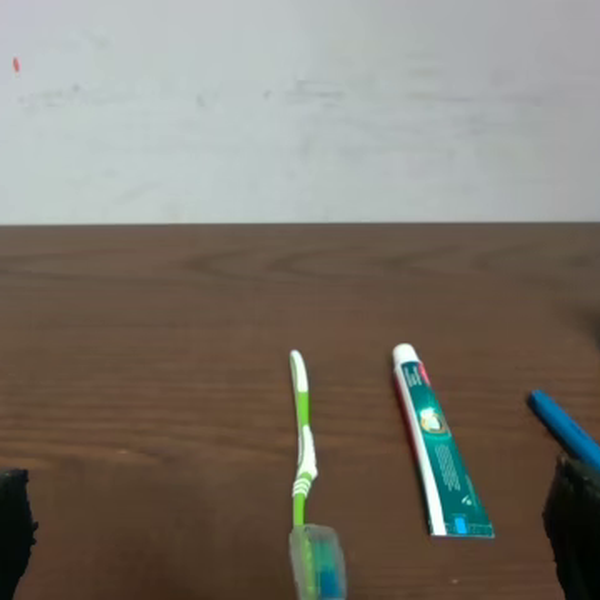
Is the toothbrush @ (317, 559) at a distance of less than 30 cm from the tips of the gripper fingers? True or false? true
